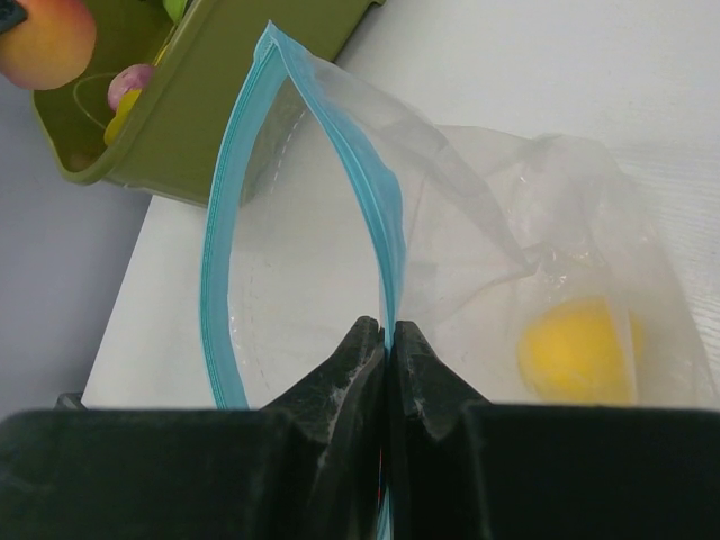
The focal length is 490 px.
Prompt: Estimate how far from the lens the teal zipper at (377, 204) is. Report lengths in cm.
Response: 14.1 centimeters.

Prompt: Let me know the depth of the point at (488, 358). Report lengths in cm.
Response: 32.9 centimeters.

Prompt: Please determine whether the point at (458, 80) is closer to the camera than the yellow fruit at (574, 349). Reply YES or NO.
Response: NO.

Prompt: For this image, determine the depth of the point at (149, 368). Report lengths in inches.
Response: 24.6 inches.

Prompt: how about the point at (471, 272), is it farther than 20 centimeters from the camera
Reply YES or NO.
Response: YES.

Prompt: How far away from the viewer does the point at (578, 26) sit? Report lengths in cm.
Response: 36.3 centimeters.

